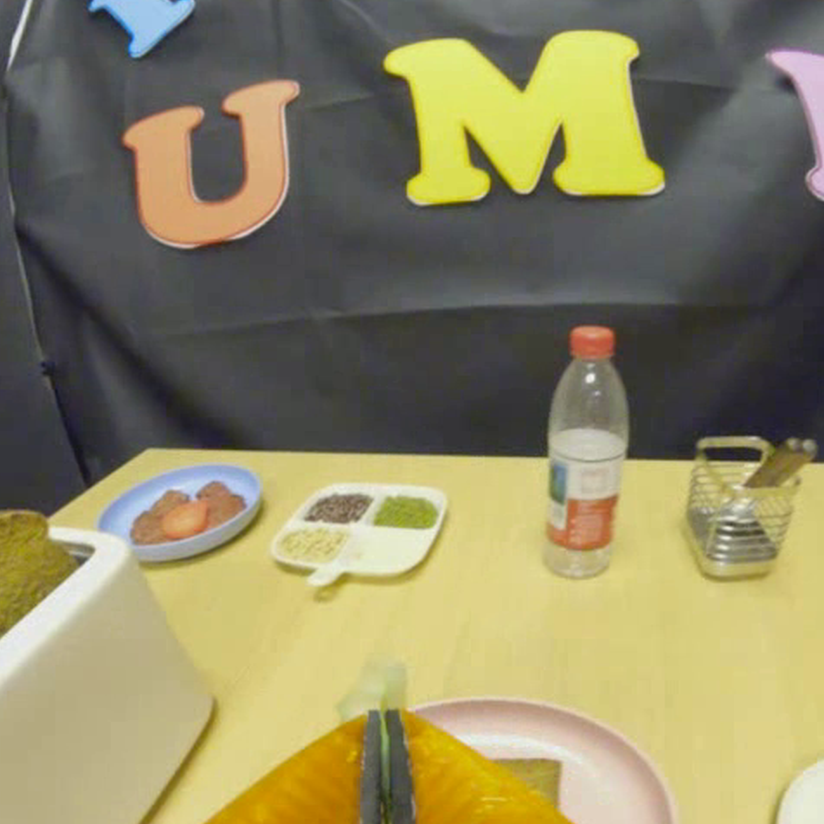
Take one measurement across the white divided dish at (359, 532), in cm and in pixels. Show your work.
True size: about 17.1 cm
Opposite edges: (276, 540), (443, 525)
Apparent size = sqrt((443 - 276)^2 + (540 - 525)^2) = 168 px
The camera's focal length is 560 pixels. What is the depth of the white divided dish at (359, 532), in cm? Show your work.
Distance from the camera = focal length * true size / apparent size = 560 * 17.1 / 168 = 57.0 cm
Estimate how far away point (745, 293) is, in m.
0.64
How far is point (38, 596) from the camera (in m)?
0.24
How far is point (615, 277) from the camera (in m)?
0.69
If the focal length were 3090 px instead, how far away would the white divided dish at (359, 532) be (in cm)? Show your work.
Distance from the camera = focal length * true size / apparent size = 3090 * 17.1 / 168 = 314.5 cm
